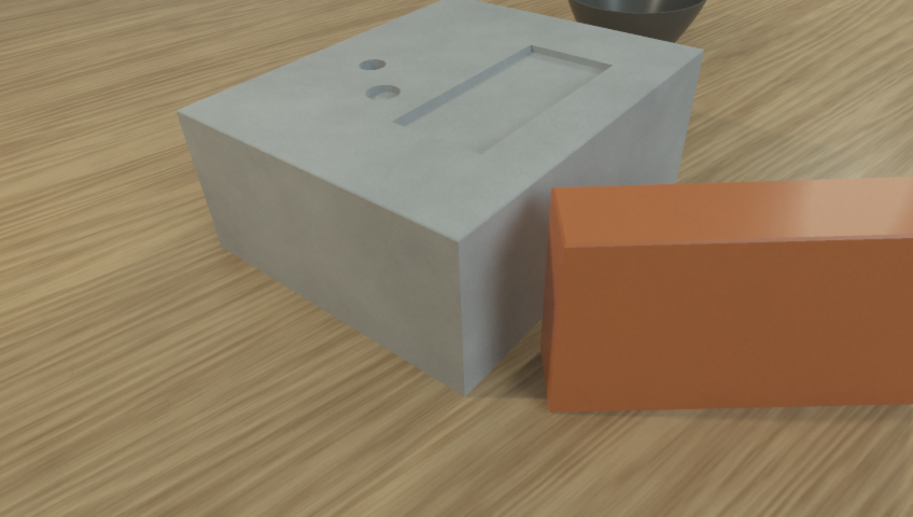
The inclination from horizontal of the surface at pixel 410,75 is 0°.
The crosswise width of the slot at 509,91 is 0.043m.
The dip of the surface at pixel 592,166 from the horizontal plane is 90°.
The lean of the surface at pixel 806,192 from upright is 90°.
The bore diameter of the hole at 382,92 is 0.015m.
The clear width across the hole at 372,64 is 0.013m.
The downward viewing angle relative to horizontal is 39°.
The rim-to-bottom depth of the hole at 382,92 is 0.003m.
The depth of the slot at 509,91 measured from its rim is 0.003m.
